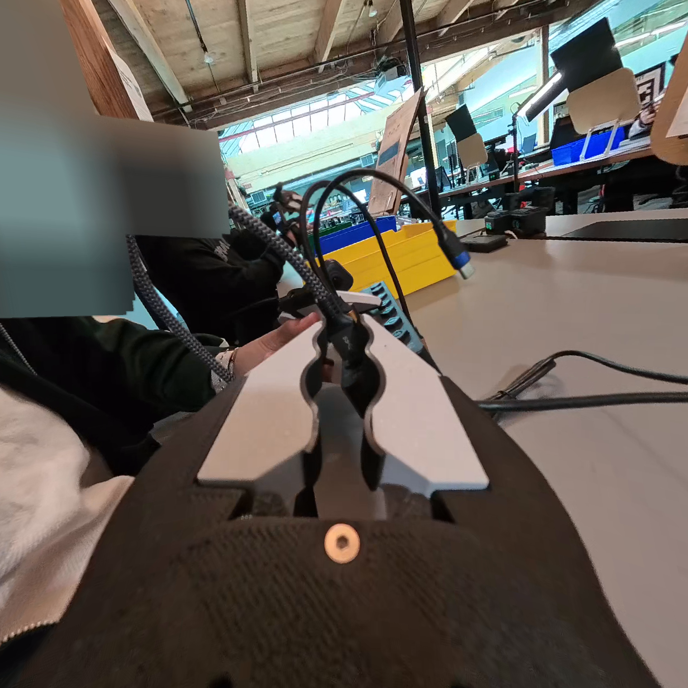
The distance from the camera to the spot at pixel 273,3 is 374 cm.
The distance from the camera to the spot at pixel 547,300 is 38 cm.
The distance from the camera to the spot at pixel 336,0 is 378 cm.
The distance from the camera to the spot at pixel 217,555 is 5 cm.
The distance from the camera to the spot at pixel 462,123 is 236 cm.
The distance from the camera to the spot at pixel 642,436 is 19 cm.
